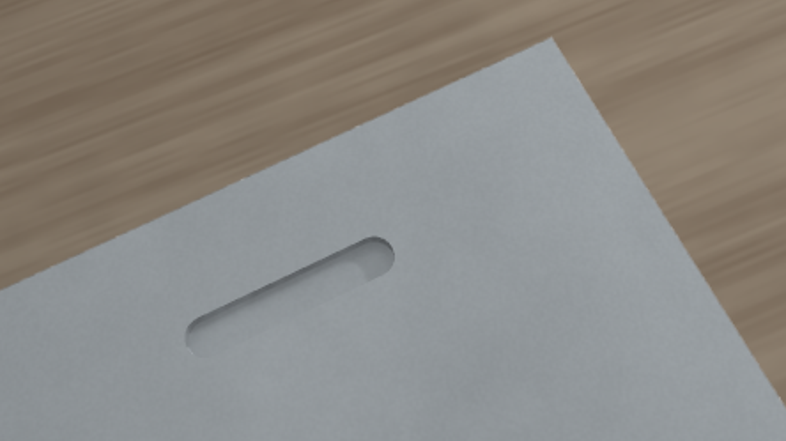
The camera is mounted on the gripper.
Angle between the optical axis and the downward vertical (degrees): 17
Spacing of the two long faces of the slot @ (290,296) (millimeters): 7
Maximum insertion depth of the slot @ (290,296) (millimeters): 3
